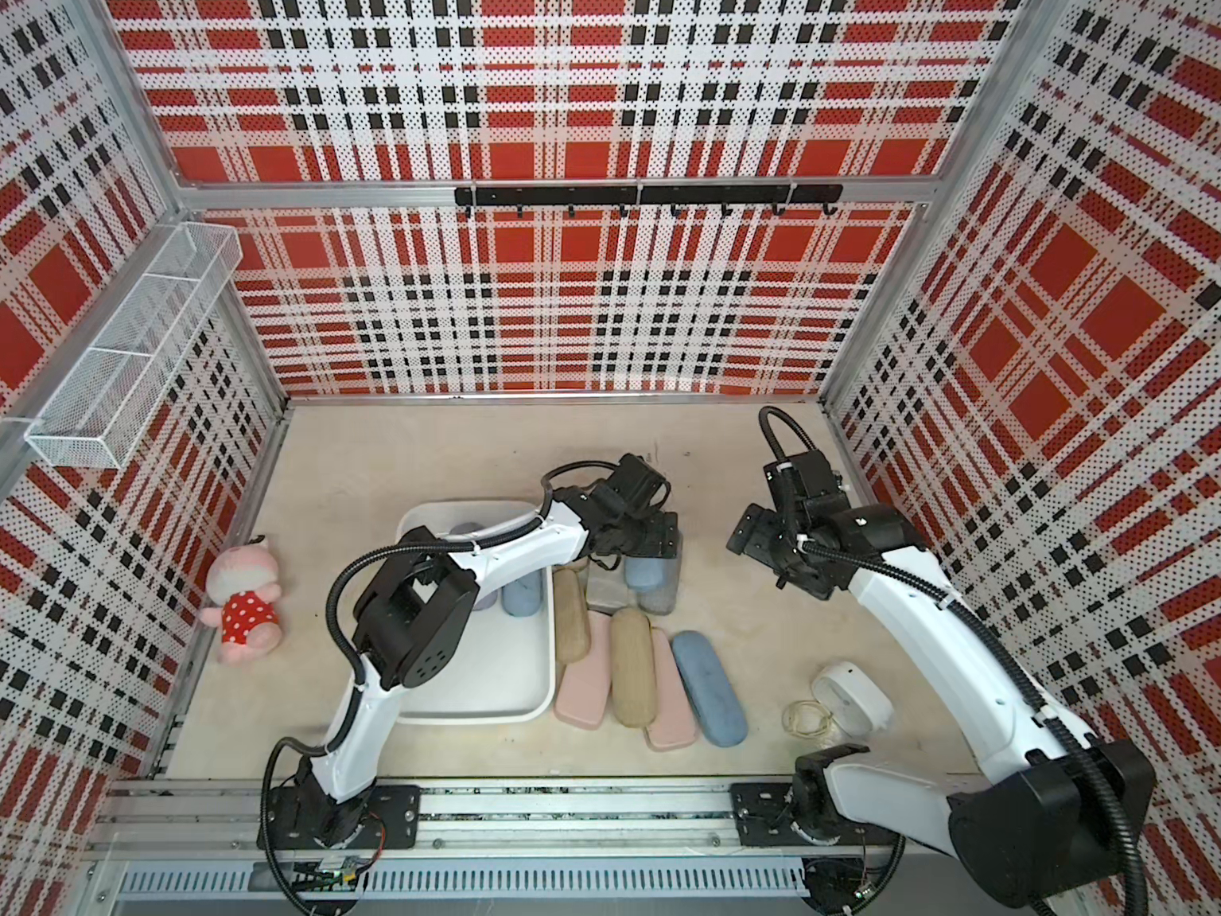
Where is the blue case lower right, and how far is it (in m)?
(721, 720), 0.813 m
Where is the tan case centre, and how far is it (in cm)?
(632, 641), 83.0 cm
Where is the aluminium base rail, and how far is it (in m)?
(530, 839), 0.743 m
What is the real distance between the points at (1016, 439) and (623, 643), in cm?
60.7
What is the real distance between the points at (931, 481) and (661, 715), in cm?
60.3
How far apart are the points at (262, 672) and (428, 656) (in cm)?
49.2
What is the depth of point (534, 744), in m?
0.805
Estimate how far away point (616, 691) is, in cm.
80.4
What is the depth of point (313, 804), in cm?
64.2
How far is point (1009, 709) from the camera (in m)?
0.419
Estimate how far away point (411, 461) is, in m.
1.129
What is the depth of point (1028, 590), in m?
0.783
